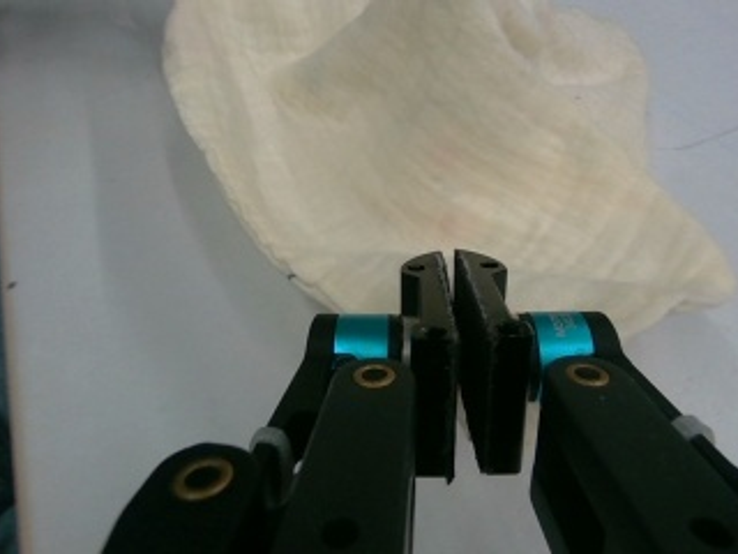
Between the spot at x=98, y=465 and the spot at x=603, y=243, how far is it in centimeters?
17.9
Between the spot at x=19, y=211 and the hem at x=326, y=292, how far is it in centimeters?
14.6
Between the spot at x=169, y=532 and the spot at x=236, y=335, how far is it in centimeters?
12.9
Between the spot at x=107, y=349 and the spot at x=552, y=61, how far is it in centimeters?
21.0
From where the camera stands, is the spot at x=107, y=349 or the spot at x=19, y=211 closer?
spot at x=107, y=349
Distance from camera: which is greater, the hem at x=326, y=292 or the spot at x=169, y=532?
hem at x=326, y=292
Need to know the nearer one: the spot at x=98, y=465 or the spot at x=552, y=61.
spot at x=98, y=465
